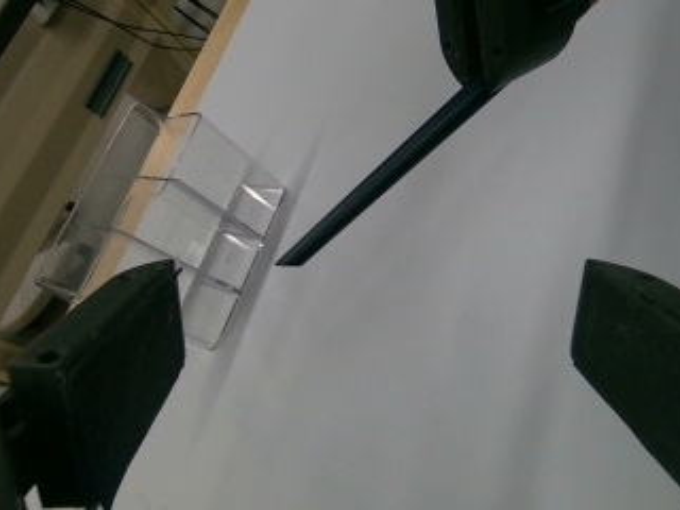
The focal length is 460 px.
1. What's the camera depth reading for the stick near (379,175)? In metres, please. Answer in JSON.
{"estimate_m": 0.120}
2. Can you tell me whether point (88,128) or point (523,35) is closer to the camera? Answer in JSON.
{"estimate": "point (523,35)"}
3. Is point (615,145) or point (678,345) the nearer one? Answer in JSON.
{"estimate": "point (678,345)"}
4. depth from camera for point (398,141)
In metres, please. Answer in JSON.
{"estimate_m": 0.295}
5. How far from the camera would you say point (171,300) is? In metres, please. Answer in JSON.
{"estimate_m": 0.089}
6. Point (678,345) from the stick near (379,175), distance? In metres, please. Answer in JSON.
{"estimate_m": 0.073}
